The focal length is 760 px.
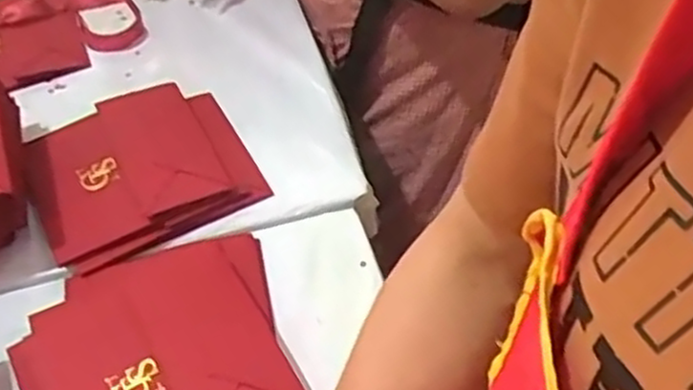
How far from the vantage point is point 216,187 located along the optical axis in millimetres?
581

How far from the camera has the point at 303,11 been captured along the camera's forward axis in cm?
77.7

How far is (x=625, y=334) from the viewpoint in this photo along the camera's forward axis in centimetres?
18.0

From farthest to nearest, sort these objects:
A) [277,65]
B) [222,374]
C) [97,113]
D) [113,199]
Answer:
[277,65] > [97,113] > [113,199] > [222,374]

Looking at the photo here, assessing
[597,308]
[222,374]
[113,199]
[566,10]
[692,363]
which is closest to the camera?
[692,363]

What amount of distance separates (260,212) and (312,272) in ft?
0.232

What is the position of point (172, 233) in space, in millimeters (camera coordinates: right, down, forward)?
(-130, 29, 571)

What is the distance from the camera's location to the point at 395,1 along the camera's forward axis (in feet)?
2.290

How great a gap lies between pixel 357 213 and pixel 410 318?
0.812ft

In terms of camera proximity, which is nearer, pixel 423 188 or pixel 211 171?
pixel 211 171

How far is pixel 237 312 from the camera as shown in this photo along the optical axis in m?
0.514

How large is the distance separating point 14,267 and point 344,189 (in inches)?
9.93

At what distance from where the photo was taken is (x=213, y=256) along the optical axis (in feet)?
1.810

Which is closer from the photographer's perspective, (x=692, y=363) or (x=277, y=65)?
(x=692, y=363)

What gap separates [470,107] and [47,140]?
1.269ft

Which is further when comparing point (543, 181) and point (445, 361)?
point (445, 361)

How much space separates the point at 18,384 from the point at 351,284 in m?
0.231

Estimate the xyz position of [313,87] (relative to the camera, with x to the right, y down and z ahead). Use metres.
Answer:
(-0.031, -0.098, 0.699)

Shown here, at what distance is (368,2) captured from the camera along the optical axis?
2.335 ft

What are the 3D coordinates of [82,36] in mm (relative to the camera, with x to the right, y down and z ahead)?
(-261, -156, 764)

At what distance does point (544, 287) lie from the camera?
0.204 metres

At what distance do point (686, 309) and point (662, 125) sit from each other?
4.7 cm

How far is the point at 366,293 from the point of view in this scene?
1.779 feet
